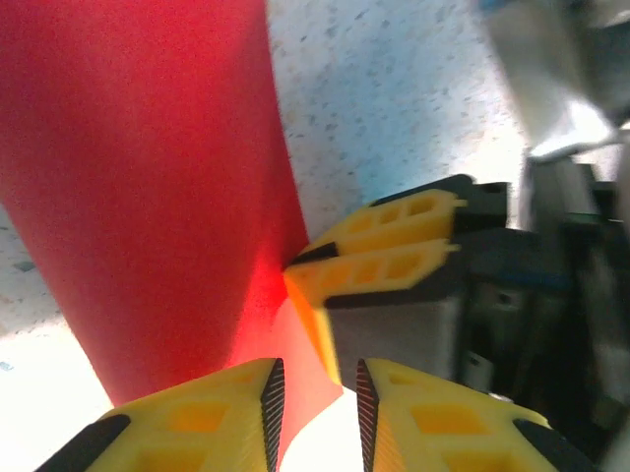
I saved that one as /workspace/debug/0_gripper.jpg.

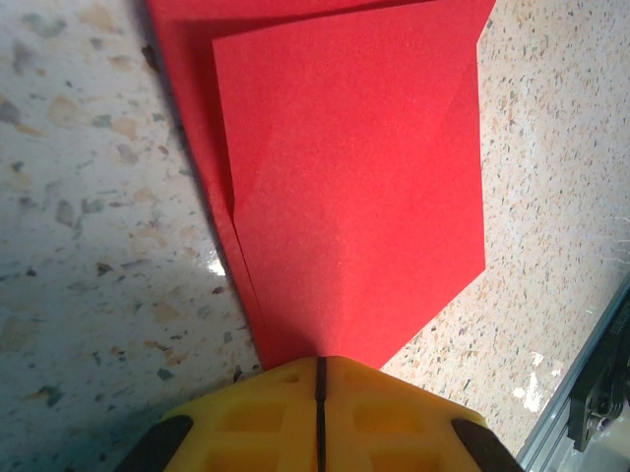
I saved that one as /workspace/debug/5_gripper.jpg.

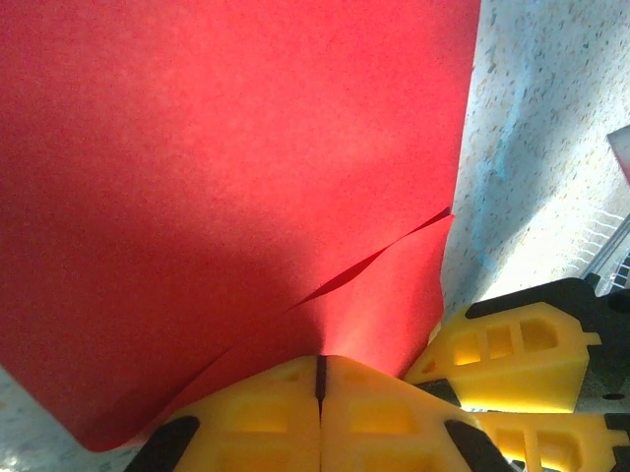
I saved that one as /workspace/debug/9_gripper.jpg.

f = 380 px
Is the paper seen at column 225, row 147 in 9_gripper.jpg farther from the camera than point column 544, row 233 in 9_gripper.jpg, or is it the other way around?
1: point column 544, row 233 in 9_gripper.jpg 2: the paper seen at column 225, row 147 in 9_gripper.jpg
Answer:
1
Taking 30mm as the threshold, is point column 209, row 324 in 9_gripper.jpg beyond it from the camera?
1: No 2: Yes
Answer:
2
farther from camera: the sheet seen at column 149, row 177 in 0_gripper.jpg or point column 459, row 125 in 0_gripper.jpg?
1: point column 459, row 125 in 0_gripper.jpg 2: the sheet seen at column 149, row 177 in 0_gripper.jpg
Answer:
1
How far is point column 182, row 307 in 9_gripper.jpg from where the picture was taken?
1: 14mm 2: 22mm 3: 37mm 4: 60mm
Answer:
4
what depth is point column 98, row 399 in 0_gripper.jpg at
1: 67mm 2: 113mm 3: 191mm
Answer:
2
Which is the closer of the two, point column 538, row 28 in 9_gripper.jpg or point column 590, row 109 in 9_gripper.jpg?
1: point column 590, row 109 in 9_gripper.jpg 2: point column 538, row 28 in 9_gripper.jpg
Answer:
2
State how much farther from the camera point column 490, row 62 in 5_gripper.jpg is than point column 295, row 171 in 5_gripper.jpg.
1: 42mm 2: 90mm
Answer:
1
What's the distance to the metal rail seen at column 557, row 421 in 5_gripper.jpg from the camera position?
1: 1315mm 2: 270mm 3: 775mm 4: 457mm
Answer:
2
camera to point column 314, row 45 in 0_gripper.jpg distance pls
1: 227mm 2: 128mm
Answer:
2
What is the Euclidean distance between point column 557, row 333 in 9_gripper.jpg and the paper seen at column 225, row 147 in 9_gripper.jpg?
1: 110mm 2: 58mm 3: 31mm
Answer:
1
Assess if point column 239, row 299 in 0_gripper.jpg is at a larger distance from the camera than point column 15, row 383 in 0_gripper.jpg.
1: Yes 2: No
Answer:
1
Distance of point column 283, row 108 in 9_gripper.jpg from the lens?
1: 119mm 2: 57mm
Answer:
2
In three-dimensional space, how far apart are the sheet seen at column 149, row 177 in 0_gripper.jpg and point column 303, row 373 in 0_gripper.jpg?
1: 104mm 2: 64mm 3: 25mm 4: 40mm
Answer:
1
